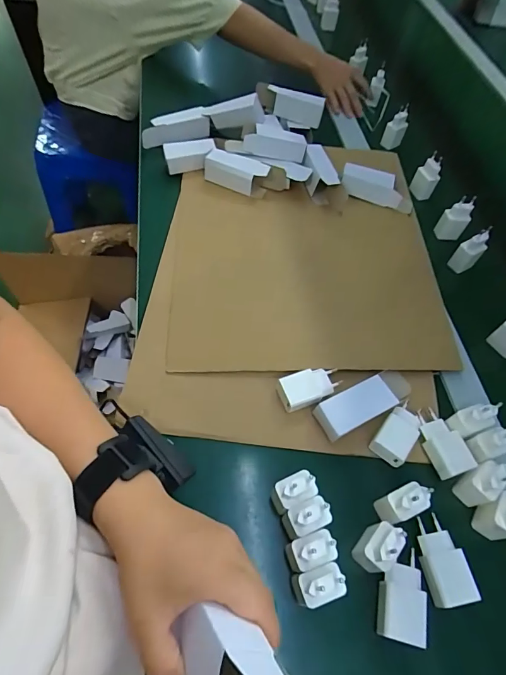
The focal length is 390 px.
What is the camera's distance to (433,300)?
2.020ft

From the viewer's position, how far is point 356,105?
33.14 inches

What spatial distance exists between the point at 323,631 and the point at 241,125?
767 mm

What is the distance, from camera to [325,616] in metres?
0.390

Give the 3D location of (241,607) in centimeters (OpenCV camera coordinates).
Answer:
(-0.7, 16.0, 23.1)

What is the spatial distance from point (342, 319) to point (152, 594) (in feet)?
1.703

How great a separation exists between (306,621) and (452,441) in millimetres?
249

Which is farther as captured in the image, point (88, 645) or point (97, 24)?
point (97, 24)

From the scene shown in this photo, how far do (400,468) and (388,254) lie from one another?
34.0 centimetres

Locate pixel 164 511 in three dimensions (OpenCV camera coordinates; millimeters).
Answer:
(-60, 118, 265)

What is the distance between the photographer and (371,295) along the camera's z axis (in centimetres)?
64.1

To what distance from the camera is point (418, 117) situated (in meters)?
1.126

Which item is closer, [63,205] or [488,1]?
[488,1]

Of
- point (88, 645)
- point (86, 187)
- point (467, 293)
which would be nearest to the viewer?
point (88, 645)

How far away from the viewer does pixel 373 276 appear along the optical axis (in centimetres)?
63.7

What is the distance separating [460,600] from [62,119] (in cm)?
142.5

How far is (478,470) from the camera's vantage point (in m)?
0.424

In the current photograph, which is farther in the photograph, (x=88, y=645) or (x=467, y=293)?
(x=467, y=293)

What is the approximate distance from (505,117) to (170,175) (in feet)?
2.021

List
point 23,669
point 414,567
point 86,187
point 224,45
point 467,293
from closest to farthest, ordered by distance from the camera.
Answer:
point 23,669 → point 414,567 → point 467,293 → point 224,45 → point 86,187

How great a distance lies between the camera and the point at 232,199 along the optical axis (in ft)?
2.196

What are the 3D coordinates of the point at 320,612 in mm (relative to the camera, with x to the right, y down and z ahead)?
(67, 276, 390)

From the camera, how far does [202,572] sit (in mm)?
232
